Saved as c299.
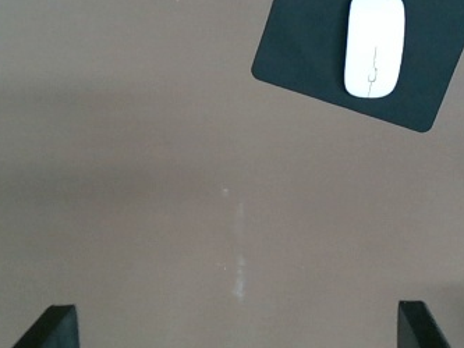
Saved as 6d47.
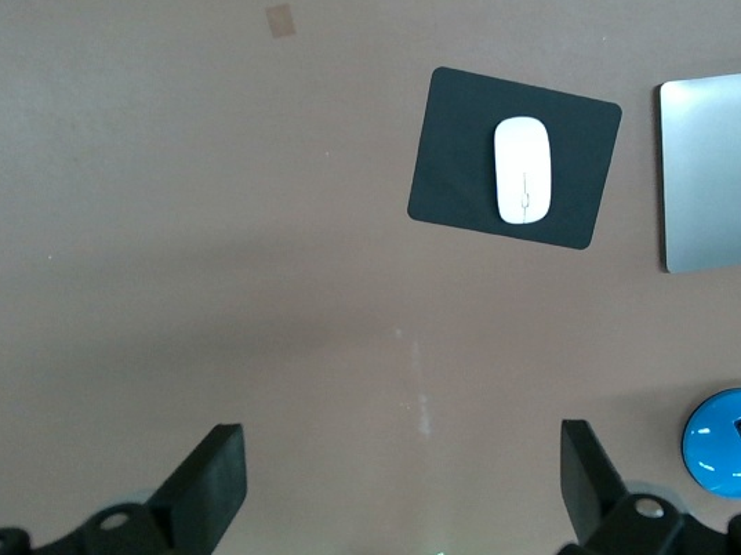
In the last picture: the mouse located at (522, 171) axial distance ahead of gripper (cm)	41.1
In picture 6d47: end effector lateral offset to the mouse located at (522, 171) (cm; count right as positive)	9.8
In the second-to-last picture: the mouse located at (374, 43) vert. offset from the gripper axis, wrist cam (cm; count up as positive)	9.5
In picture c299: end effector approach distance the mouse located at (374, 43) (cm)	40.3
